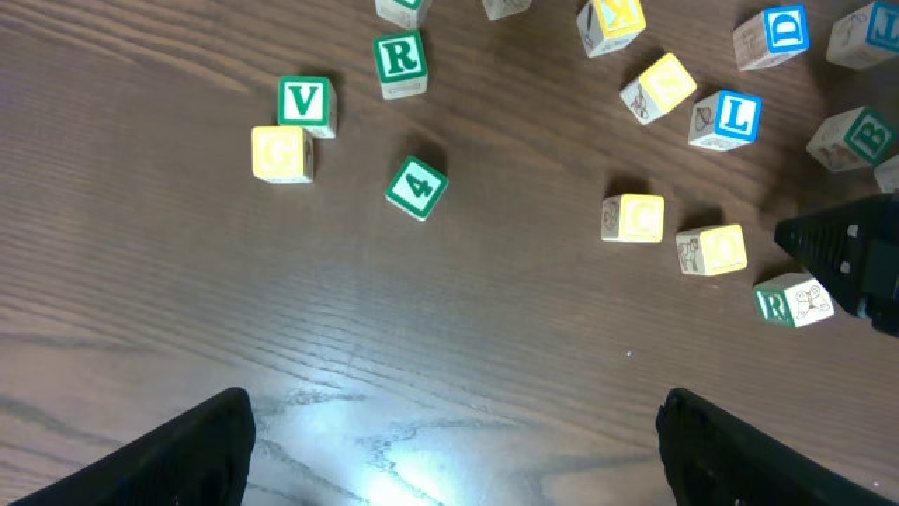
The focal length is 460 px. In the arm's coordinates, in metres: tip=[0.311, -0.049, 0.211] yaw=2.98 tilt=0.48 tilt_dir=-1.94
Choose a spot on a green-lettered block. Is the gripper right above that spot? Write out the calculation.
Green-lettered block: pixel (416, 189)
Going straight down, the gripper lands at: (416, 306)
Offset right in the image ≈ -0.001 m
Offset up in the image ≈ 0.076 m
Image right, in the arm's axes = (cos(yaw), sin(yaw)) = (cos(2.98), sin(2.98)) = (-0.987, 0.161)
Image up, in the arm's axes = (-sin(yaw), cos(yaw)) = (-0.161, -0.987)
Move = offset right × image right + offset up × image up = -0.001 × (-0.987, 0.161) + 0.076 × (-0.161, -0.987) = (-0.011, -0.075) m
Target = tip + move = (0.311, -0.049) + (-0.011, -0.075) = (0.300, -0.124) m
Length of the move = √((-0.011)² + (-0.075)²) = 0.076 m
Lined up (within 0.02 m)? 0.076 ≥ 0.02, so no
